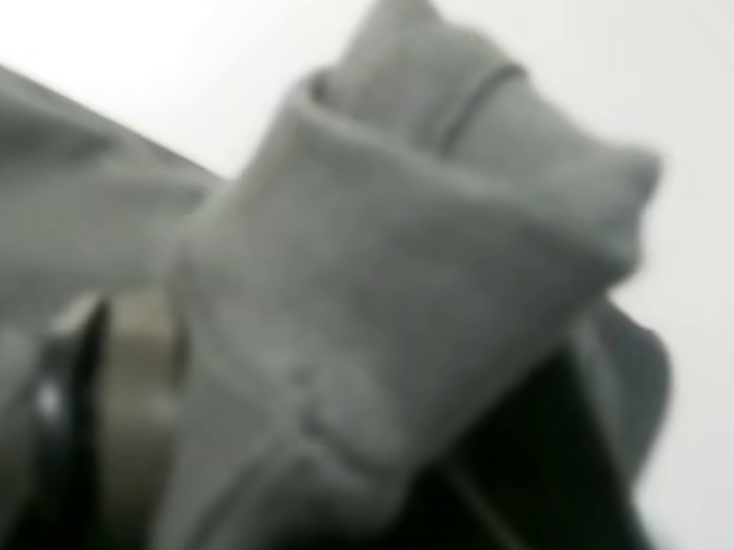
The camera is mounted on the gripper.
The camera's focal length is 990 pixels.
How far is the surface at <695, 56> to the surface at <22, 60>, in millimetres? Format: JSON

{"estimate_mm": 150}

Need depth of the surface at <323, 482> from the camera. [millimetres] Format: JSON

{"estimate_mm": 82}

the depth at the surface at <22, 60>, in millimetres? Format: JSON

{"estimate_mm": 225}

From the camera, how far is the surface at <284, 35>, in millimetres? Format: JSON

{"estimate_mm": 233}

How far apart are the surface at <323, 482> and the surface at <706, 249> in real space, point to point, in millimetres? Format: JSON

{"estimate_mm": 174}

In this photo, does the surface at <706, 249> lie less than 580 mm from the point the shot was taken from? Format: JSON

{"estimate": true}

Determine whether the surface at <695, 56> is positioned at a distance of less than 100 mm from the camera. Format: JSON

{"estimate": false}

